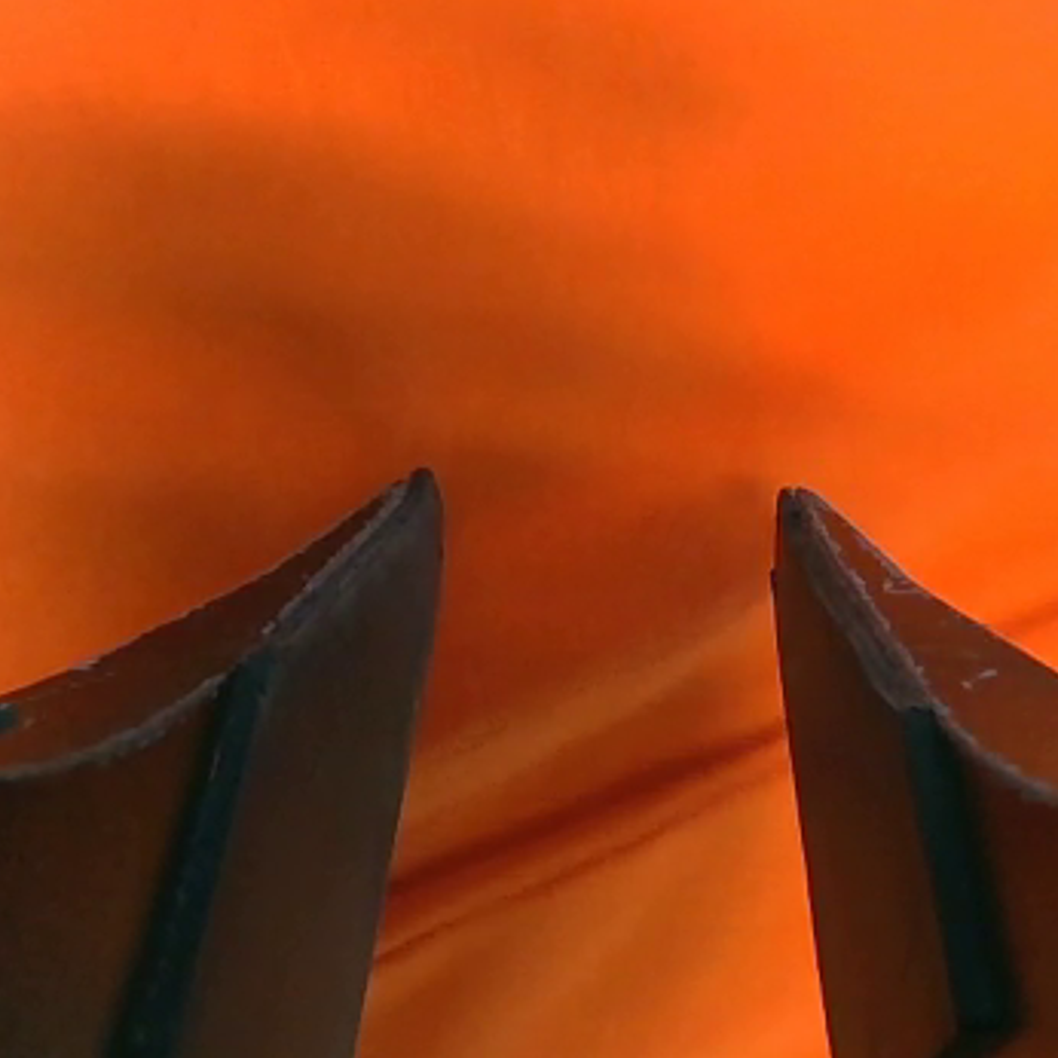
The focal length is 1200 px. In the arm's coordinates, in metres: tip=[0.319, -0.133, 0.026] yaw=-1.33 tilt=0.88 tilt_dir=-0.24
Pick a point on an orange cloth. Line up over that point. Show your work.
Orange cloth: at (1032, 178)
Going straight down, the gripper lands at: (546, 483)
Offset right in the image ≈ 0.083 m
Offset up in the image ≈ 0.043 m
Image right, in the arm's axes = (cos(yaw), sin(yaw)) = (cos(-1.33), sin(-1.33)) = (0.238, -0.971)
Image up, in the arm's axes = (-sin(yaw), cos(yaw)) = (0.971, 0.238)
Move = offset right · image right + offset up · image up = 0.083 · (0.238, -0.971) + 0.043 · (0.971, 0.238) = (0.062, -0.070) m
Goal = tip + move = (0.319, -0.133) + (0.062, -0.070) = (0.381, -0.203) m
Length of the move = √(0.062² + (-0.070)²) = 0.094 m
Lined up before the move (within 0.02 m)? 0.094 ≥ 0.02, so no
